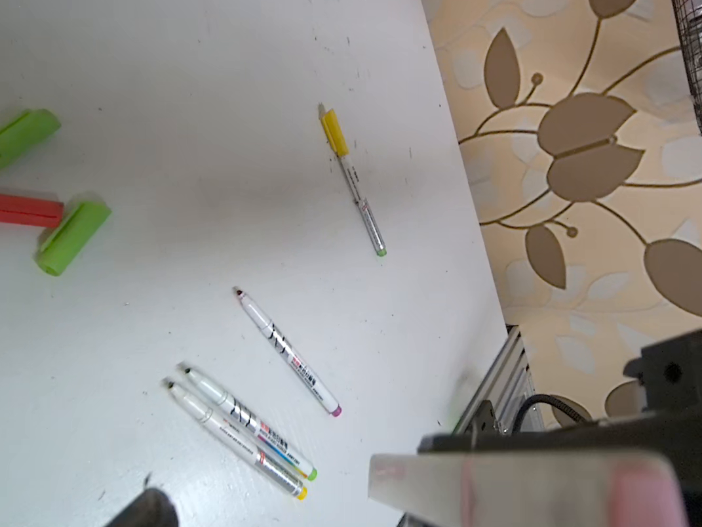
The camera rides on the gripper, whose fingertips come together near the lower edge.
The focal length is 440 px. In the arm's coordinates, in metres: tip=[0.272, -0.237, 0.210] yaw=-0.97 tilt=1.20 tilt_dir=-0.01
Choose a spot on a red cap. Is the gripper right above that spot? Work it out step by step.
Red cap: at (2, 207)
Where the gripper would land: (34, 488)
Offset right in the image ~ -0.045 m
Offset up in the image ~ 0.108 m
Image right, in the arm's axes = (cos(yaw), sin(yaw)) = (cos(-0.97), sin(-0.97)) = (0.565, -0.825)
Image up, in the arm's axes = (-sin(yaw), cos(yaw)) = (0.825, 0.565)
Move = offset right * image right + offset up * image up = -0.045 * (0.565, -0.825) + 0.108 * (0.825, 0.565) = (0.064, 0.098) m
Target = tip + move = (0.272, -0.237) + (0.064, 0.098) = (0.336, -0.139) m
Length of the move = sqrt(0.064**2 + 0.098**2) = 0.117 m
Lined up (within 0.02 m)? 0.117 >= 0.02, so no
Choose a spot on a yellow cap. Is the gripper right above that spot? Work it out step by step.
Yellow cap: at (332, 130)
Where the gripper would land: (34, 488)
Offset right in the image ~ 0.154 m
Offset up in the image ~ 0.272 m
Image right, in the arm's axes = (cos(yaw), sin(yaw)) = (cos(-0.97), sin(-0.97)) = (0.565, -0.825)
Image up, in the arm's axes = (-sin(yaw), cos(yaw)) = (0.825, 0.565)
Move = offset right * image right + offset up * image up = 0.154 * (0.565, -0.825) + 0.272 * (0.825, 0.565) = (0.311, 0.027) m
Target = tip + move = (0.272, -0.237) + (0.311, 0.027) = (0.583, -0.210) m
Length of the move = sqrt(0.311**2 + 0.027**2) = 0.312 m
Lined up (within 0.02 m)? 0.312 >= 0.02, so no
